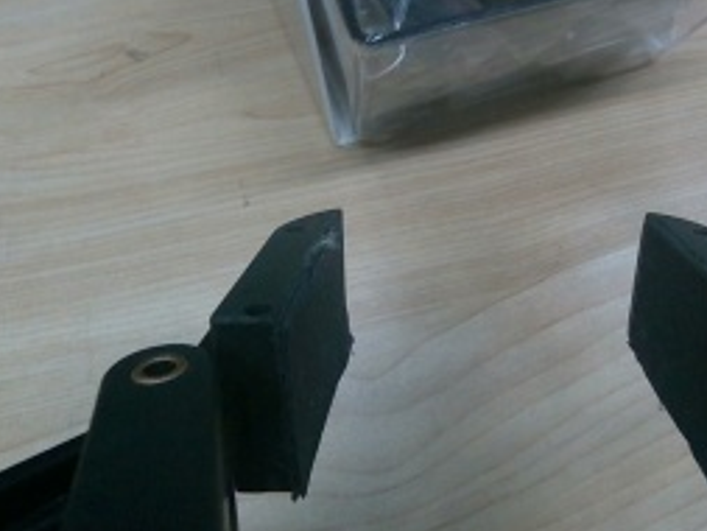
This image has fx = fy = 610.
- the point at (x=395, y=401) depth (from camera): 165 mm
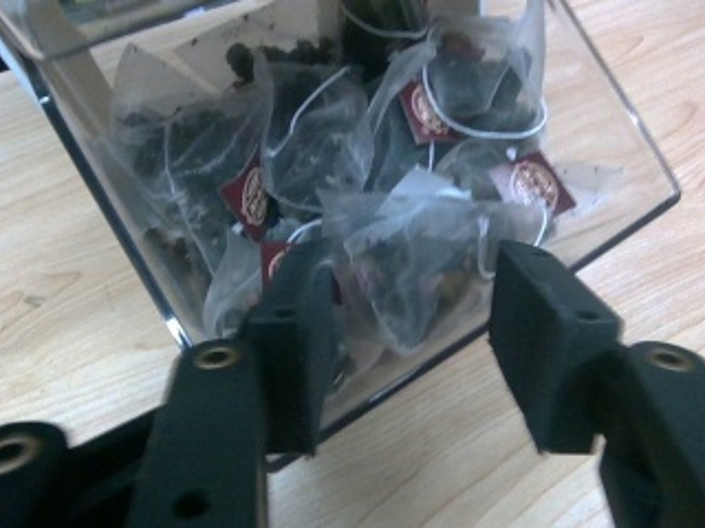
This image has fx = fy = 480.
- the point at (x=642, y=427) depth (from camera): 59 mm
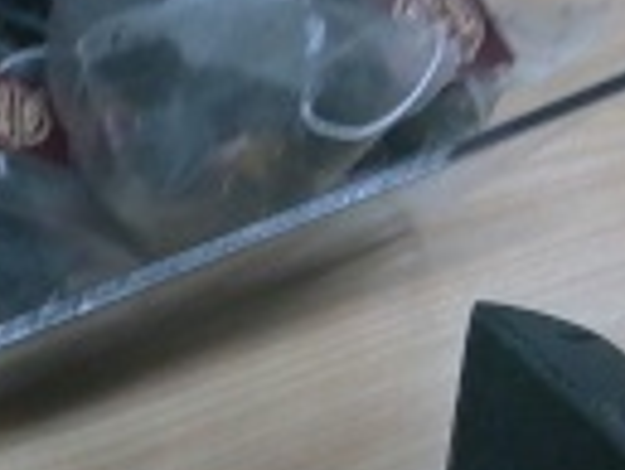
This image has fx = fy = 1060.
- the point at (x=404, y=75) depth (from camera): 165 mm
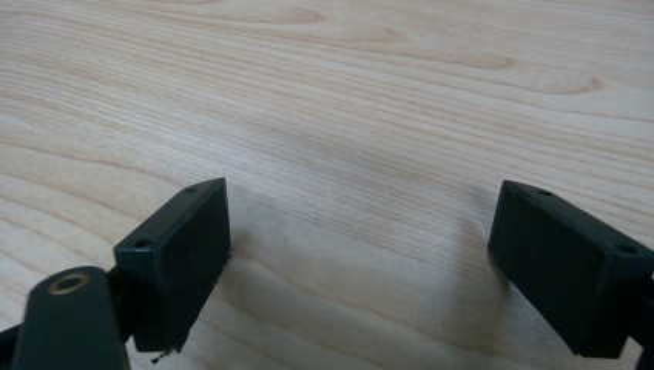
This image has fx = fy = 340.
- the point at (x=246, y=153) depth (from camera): 120 mm
